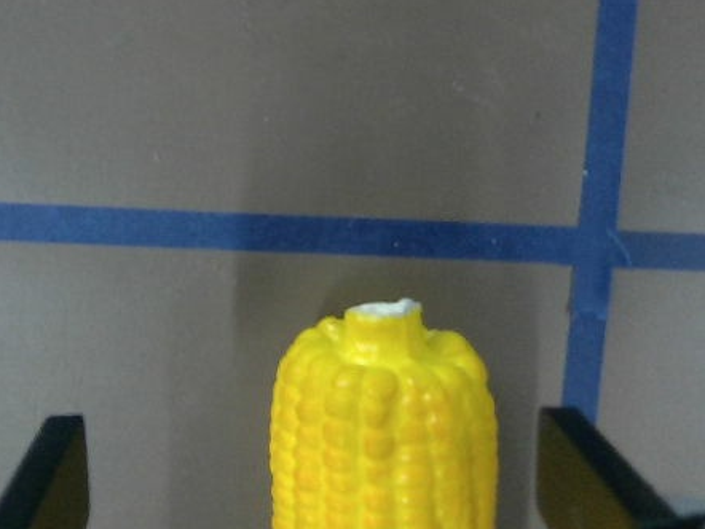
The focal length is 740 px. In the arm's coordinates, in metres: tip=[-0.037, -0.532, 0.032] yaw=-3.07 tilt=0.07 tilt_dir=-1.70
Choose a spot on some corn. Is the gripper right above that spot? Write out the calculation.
Corn: at (382, 415)
Spot straight below the gripper: (307, 428)
Error right in the image ≈ 0.015 m
Error up in the image ≈ 0.007 m
Image right, in the arm's axes = (cos(yaw), sin(yaw)) = (cos(-3.07), sin(-3.07)) = (-0.997, -0.072)
Image up, in the arm's axes = (-sin(yaw), cos(yaw)) = (0.072, -0.997)
Move = error right · image right + error up · image up = 0.015 · (-0.997, -0.072) + 0.007 · (0.072, -0.997) = (-0.014, -0.008) m
New position = tip + move = (-0.037, -0.532) + (-0.014, -0.008) = (-0.051, -0.540) m
Distance to move = √((-0.014)² + (-0.008)²) = 0.016 m
Lined up (within 0.02 m)? 0.016 < 0.02, so yes
